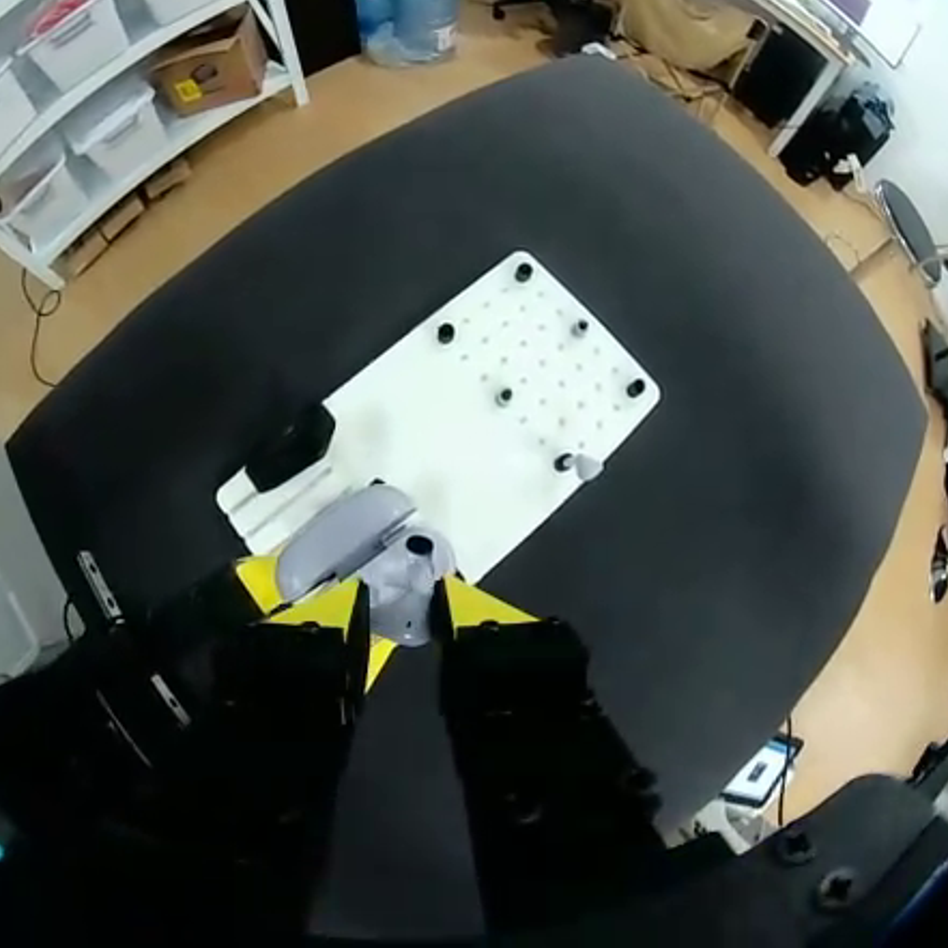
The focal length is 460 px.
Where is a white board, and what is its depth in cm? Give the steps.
Position in the image: (426, 426)
Endpoints: (369, 367), (517, 545)
Apparent size = sqrt((517 - 369)^2 + (545 - 367)^2) = 231 px
Actual size: about 15.8 cm
Depth = focal length * actual size / apparent size = 460 * 15.8 / 231 = 31.5 cm
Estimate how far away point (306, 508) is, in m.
0.292
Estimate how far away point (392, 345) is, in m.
0.327
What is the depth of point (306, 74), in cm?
143.4
